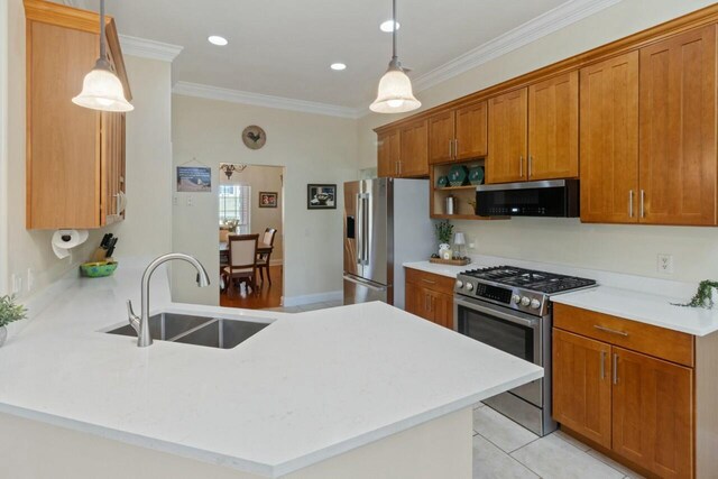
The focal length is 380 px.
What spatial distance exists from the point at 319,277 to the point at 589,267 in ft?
12.4

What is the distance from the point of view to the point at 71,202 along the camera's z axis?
1.89 m

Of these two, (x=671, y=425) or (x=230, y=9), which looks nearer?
(x=671, y=425)

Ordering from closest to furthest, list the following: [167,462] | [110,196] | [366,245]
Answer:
[167,462], [110,196], [366,245]

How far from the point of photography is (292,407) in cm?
96

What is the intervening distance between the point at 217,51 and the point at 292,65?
766 millimetres

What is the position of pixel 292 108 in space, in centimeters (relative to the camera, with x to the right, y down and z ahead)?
(-96, -190, 543)

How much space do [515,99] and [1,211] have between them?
10.6 feet

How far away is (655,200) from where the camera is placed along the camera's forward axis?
218cm

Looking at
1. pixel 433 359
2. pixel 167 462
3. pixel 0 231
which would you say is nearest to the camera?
pixel 167 462

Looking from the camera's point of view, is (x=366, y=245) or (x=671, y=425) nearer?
(x=671, y=425)

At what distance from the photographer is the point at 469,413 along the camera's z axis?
1269 millimetres

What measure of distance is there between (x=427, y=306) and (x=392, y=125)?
2.16 m

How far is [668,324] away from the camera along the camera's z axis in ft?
6.03

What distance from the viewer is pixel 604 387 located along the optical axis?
2.15 metres

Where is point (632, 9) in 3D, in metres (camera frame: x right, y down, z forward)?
(1.84, -1.55, 2.54)

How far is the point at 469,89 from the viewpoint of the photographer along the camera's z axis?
3.84m

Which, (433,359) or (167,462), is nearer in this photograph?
(167,462)

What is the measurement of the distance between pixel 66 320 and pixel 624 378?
2.85 metres

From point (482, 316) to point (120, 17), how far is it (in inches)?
148

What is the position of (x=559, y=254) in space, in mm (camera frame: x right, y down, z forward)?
(1625, 118, 3053)

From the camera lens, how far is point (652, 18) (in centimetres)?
244

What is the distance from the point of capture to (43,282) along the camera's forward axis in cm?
211
